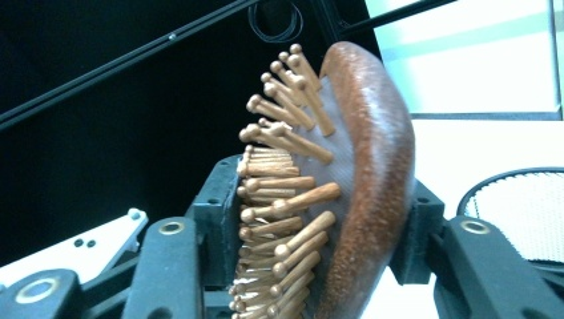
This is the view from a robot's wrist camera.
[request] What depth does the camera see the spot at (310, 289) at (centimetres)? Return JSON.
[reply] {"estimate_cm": 8.7}
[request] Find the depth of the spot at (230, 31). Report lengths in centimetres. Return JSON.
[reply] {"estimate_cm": 129.0}
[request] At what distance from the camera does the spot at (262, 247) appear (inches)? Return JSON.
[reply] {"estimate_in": 3.5}
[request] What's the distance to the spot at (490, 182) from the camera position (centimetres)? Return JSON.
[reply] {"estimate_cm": 20.8}
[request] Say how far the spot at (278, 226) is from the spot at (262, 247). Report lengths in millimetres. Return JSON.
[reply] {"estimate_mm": 8}
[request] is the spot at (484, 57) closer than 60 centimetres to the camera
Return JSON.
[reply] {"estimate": false}
